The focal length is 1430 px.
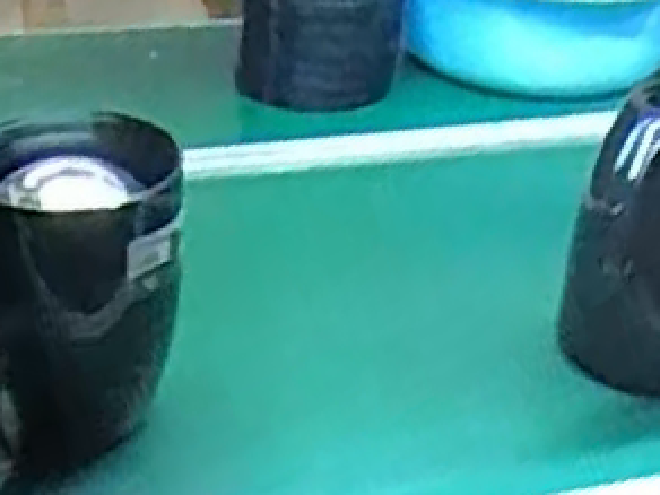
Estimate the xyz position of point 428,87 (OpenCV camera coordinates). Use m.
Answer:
(0.108, -0.176, 1.569)

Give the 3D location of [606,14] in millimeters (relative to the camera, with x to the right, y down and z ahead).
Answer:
(295, -248, 1511)

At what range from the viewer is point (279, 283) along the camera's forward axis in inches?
51.55

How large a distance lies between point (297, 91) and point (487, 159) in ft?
0.890

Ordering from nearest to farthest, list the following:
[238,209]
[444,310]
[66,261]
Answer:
[66,261] < [238,209] < [444,310]

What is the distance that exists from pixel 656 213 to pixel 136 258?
0.364m

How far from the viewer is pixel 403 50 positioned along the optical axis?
59.39 inches

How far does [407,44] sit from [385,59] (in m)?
0.031

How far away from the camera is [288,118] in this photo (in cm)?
151.5

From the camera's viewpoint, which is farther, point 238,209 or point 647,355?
point 238,209

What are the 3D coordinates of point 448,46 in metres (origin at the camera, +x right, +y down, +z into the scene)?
(0.126, -0.214, 1.519)

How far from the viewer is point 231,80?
4.862 ft

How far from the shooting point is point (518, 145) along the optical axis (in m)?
1.310

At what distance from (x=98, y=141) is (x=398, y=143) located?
1.482 feet

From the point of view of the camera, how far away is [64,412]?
93.8 centimetres

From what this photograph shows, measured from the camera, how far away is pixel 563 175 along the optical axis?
1317 millimetres

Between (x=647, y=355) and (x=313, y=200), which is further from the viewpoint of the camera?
(x=313, y=200)

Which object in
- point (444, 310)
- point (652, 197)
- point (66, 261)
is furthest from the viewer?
point (444, 310)

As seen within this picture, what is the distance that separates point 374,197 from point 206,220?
0.156m

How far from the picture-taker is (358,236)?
4.311ft

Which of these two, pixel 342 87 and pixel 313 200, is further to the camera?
pixel 342 87

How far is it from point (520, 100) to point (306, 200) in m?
0.401

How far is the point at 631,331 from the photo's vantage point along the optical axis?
1.023 metres
